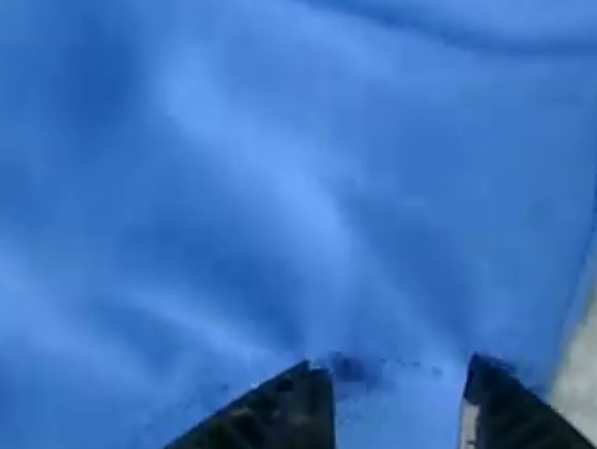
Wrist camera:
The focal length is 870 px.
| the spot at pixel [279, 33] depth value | 10.8 centimeters. |
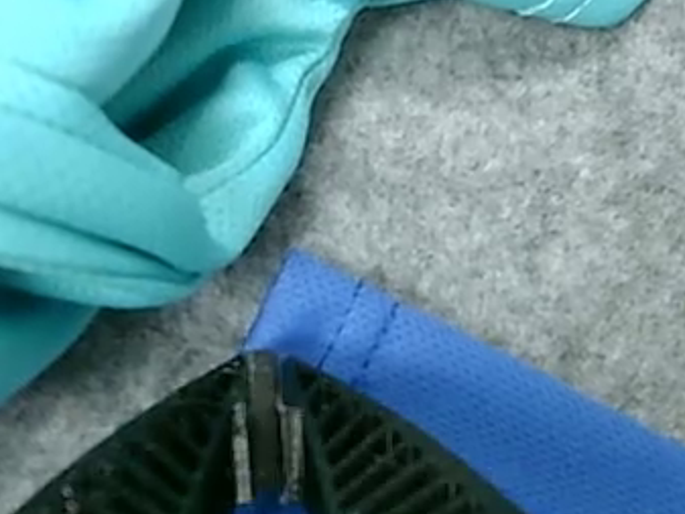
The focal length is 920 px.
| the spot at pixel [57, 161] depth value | 9.0 centimeters. |
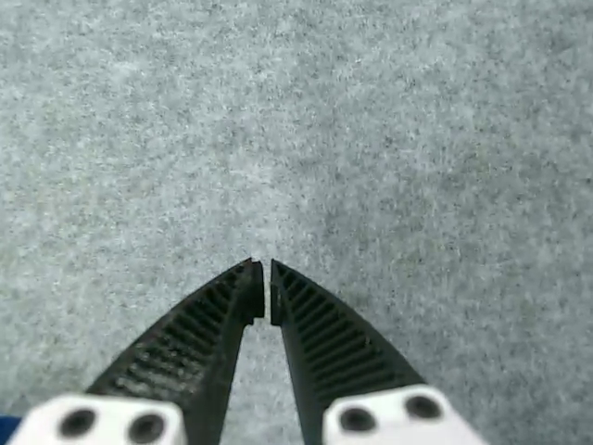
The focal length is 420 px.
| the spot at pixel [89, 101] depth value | 17.9 centimeters. |
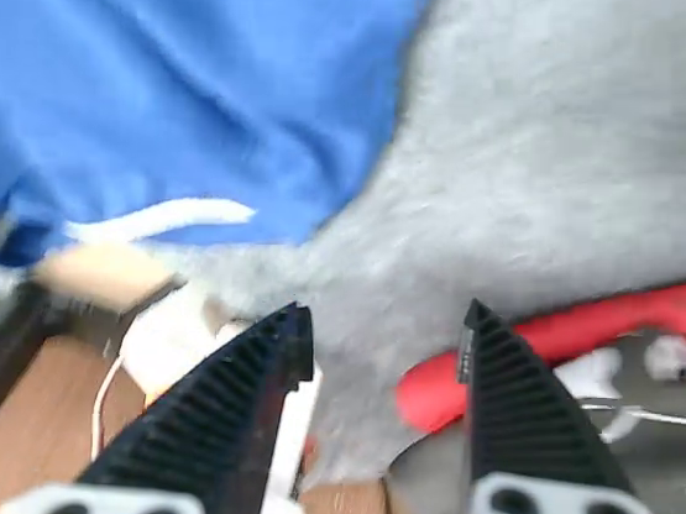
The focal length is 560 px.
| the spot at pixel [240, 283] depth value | 20.8 centimeters. |
